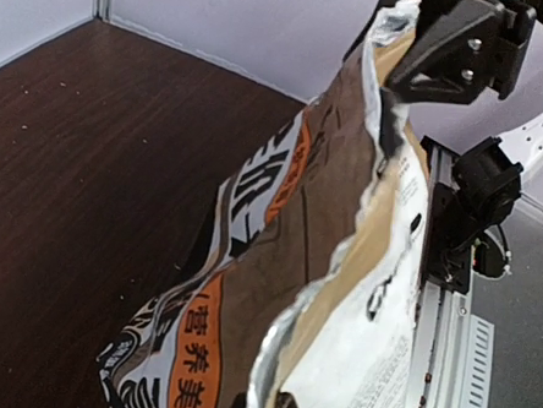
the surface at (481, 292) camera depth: 0.50 m.
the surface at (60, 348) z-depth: 0.32 m.
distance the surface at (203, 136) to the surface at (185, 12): 0.32 m.
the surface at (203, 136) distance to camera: 0.56 m.
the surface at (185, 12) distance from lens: 0.72 m.
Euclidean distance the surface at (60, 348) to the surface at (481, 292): 0.50 m.
